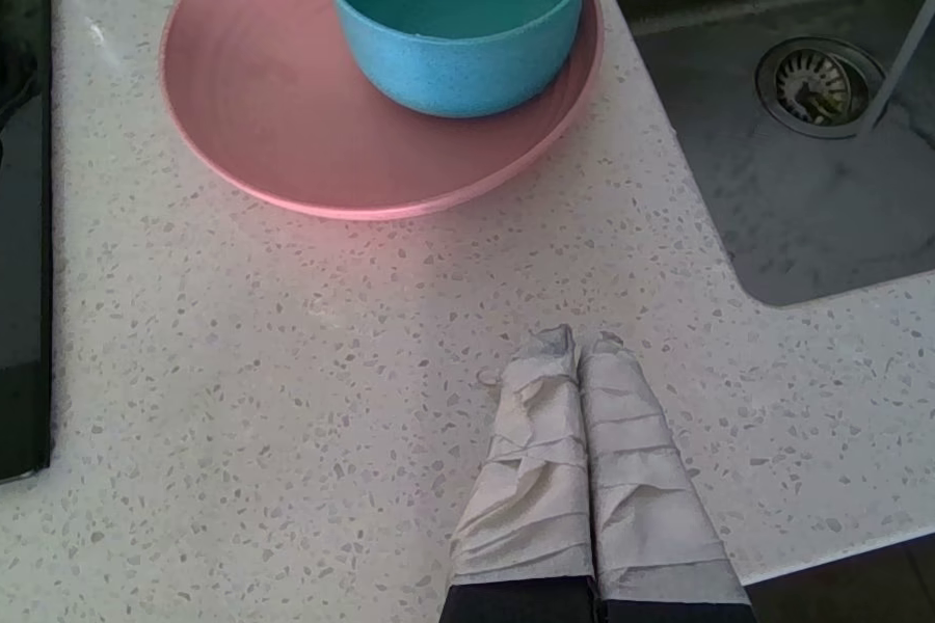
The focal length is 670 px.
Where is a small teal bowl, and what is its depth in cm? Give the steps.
Position in the image: (458, 58)
Opposite edges: (354, 59), (565, 59)
Span in the image = 565 - 354 = 211 px
True span ≈ 9.2 cm
Depth = focal length × true span / span in the image = 670 × 9.2 / 211 = 29.2 cm
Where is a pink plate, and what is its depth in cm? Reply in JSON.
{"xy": [288, 123], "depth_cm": 31.3}
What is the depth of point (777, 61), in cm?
33.0
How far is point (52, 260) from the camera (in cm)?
30.1
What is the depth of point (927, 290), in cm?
28.6
